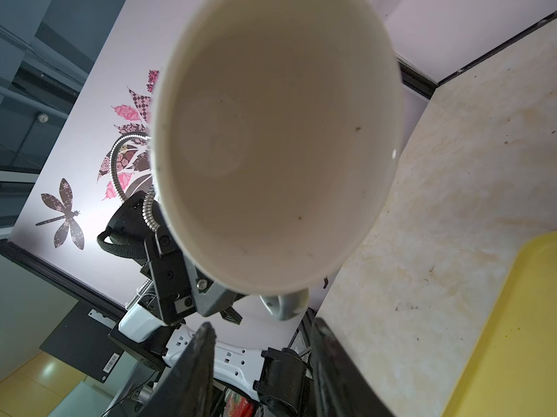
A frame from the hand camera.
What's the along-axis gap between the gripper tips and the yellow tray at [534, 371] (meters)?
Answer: 0.071 m
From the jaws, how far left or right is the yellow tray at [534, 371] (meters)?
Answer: 0.256 m to the right
